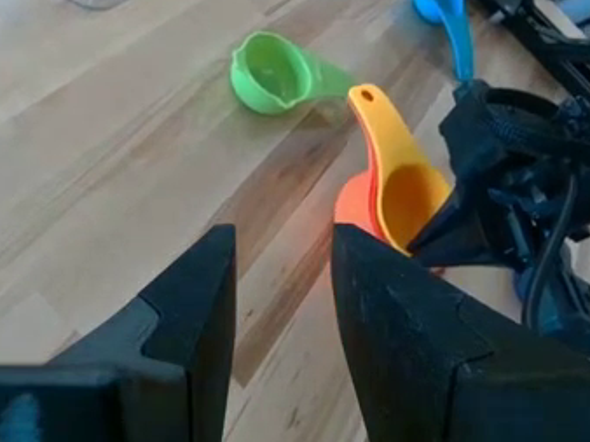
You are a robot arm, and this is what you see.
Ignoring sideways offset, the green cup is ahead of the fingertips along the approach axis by 0.370 m.
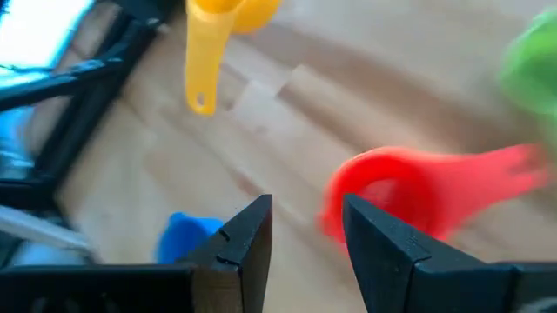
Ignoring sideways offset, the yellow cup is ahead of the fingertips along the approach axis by 0.113 m.
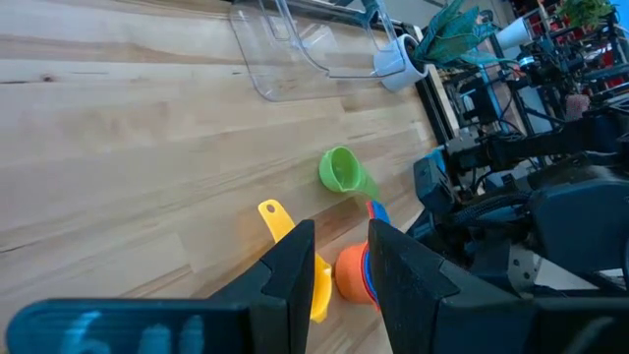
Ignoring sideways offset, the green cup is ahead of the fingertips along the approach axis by 0.360 m.
